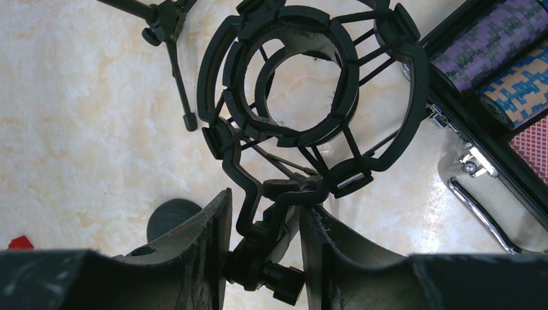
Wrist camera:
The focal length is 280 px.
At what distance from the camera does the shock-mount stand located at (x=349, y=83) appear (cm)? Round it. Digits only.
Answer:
11
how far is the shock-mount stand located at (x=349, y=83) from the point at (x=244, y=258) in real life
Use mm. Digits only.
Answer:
87
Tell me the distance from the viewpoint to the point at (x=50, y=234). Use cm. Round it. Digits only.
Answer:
49
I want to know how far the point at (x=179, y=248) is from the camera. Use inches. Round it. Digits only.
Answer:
3
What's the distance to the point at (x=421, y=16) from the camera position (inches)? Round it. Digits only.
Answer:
10
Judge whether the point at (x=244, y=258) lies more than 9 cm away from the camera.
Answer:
yes
